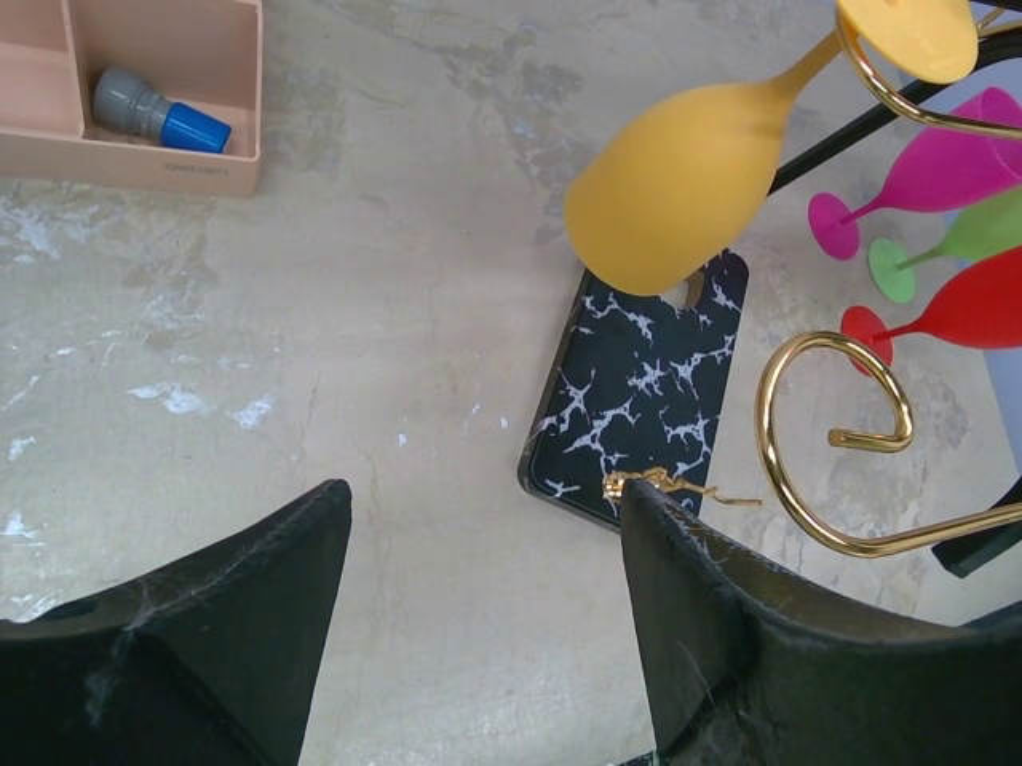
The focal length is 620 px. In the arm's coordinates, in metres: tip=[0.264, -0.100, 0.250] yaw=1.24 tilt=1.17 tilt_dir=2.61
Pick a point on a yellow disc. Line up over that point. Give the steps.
Yellow disc: at (928, 39)
Going straight down, the gripper lands at: (323, 543)
Error right in the image ≈ 0.134 m
Error up in the image ≈ 0.150 m
Image right, in the arm's axes = (cos(yaw), sin(yaw)) = (cos(1.24), sin(1.24)) = (0.325, 0.946)
Image up, in the arm's axes = (-sin(yaw), cos(yaw)) = (-0.946, 0.325)
Move = error right × image right + error up × image up = 0.134 × (0.325, 0.946) + 0.150 × (-0.946, 0.325) = (-0.098, 0.176) m
Goal = tip + move = (0.264, -0.100) + (-0.098, 0.176) = (0.166, 0.076) m
Length of the move = √((-0.098)² + 0.176²) = 0.201 m
Lined up before moving (within 0.02 m)? 0.201 ≥ 0.02, so no
